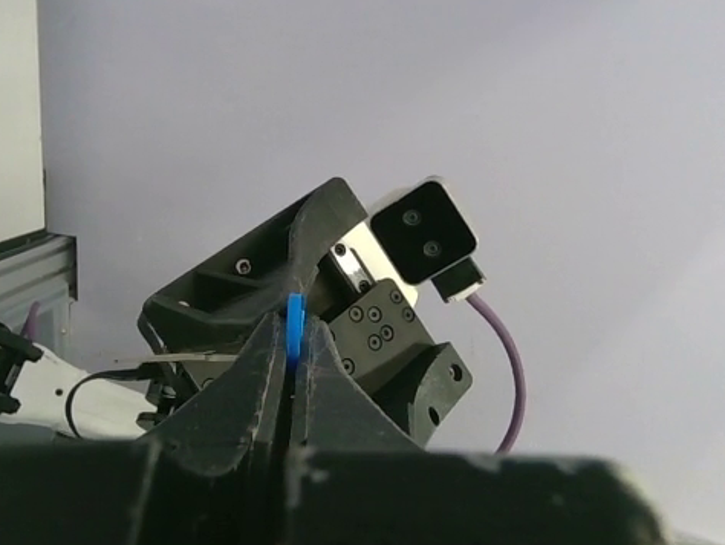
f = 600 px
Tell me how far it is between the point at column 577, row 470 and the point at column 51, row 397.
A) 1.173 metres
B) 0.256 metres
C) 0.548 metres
C

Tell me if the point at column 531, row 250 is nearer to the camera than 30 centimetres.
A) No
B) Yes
A

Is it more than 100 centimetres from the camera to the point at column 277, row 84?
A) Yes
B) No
B

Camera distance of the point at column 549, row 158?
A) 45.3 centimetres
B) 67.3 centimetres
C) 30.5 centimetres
B

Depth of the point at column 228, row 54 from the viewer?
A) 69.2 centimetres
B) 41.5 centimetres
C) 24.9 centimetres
A

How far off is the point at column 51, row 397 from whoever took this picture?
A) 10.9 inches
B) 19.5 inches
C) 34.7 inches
B

